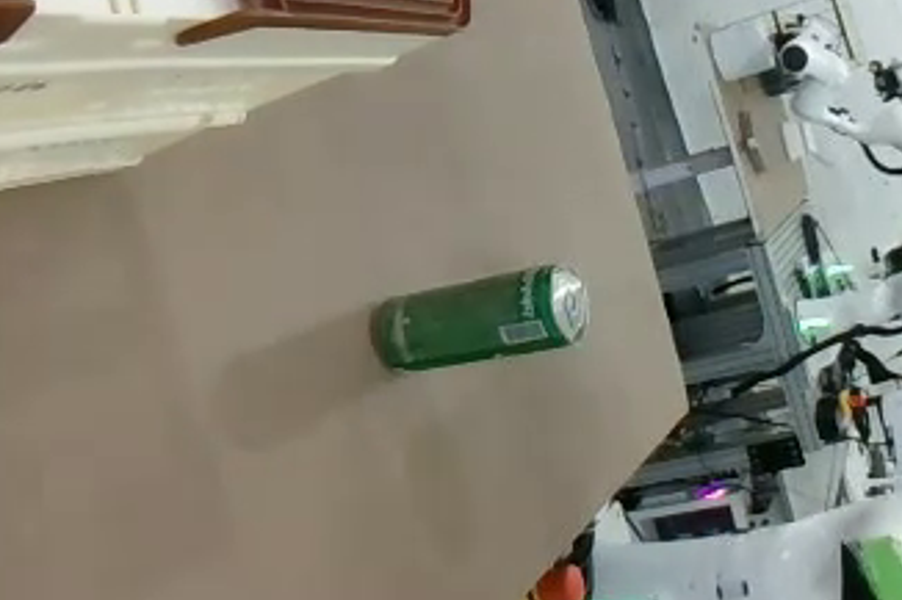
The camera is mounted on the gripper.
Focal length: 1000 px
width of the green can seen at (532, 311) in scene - 5cm
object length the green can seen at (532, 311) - 15cm
